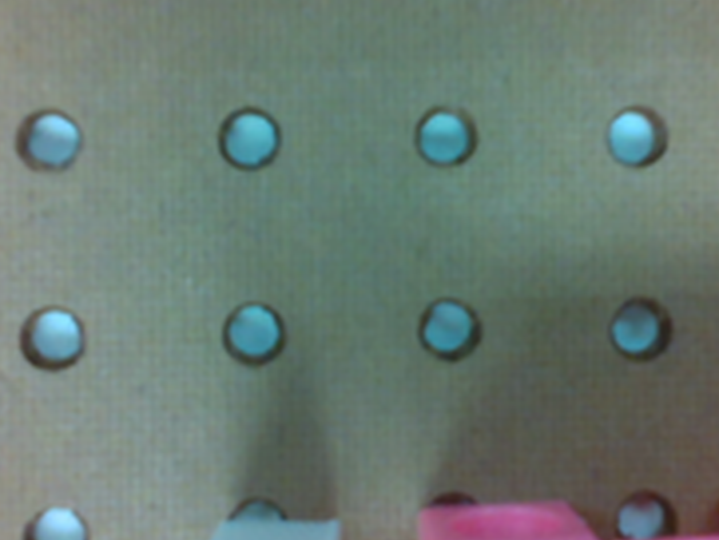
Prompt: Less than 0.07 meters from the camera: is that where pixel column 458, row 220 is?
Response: No.

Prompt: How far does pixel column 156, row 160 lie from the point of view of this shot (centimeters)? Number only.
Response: 16

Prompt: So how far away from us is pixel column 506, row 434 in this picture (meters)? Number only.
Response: 0.16

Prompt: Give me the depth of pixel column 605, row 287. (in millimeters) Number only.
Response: 157

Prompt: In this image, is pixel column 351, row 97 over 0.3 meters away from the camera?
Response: No.

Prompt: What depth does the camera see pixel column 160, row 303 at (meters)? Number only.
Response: 0.16

